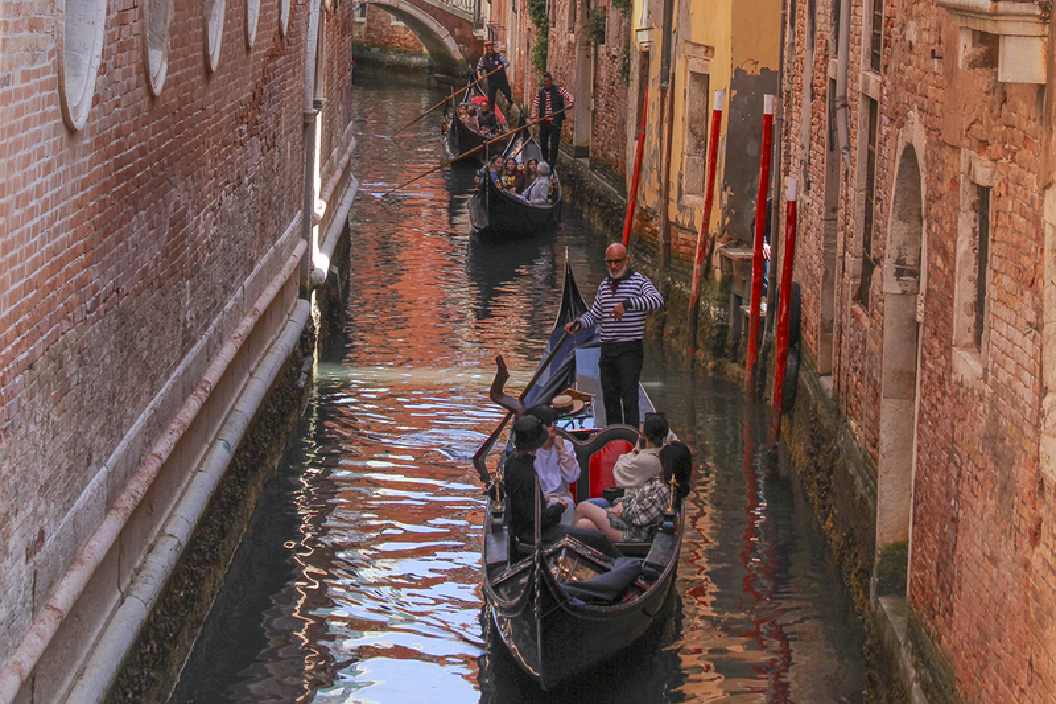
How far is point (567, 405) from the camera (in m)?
14.633
